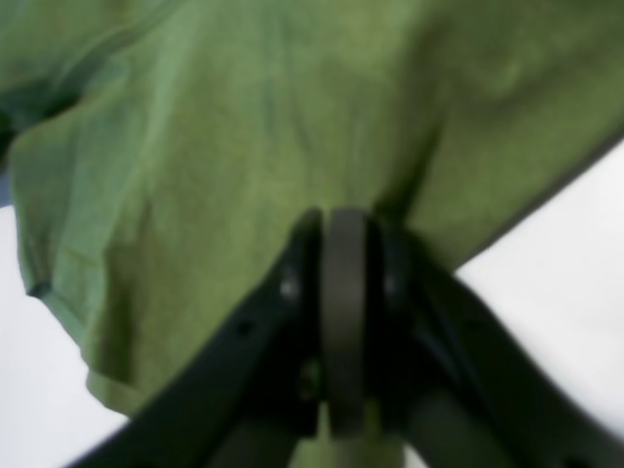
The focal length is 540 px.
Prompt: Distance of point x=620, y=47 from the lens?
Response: Close to 9.4 centimeters.

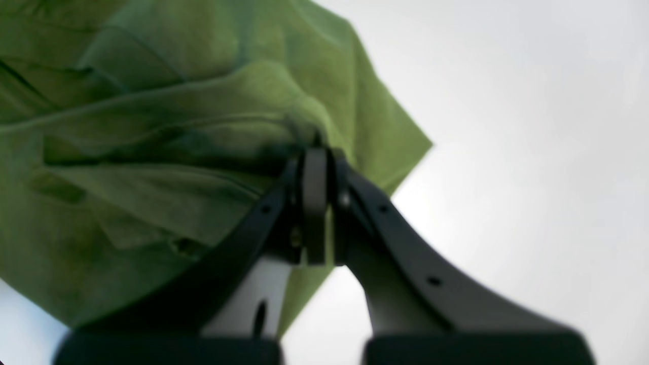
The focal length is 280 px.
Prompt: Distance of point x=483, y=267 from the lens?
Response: Close to 22.1 centimeters.

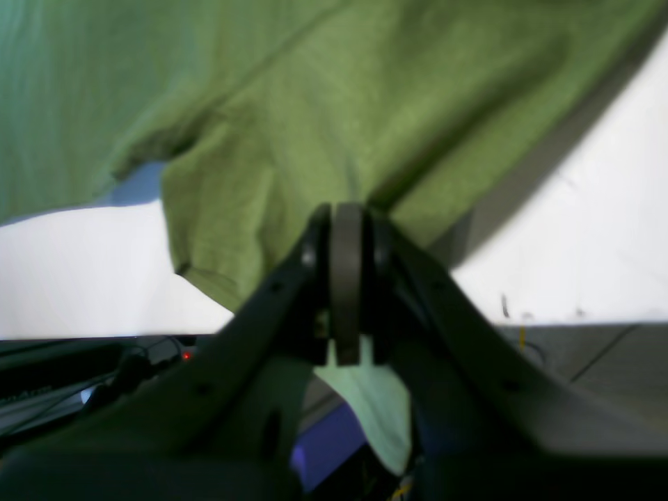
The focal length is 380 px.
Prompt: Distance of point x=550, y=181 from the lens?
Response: Close to 12.8 centimeters.

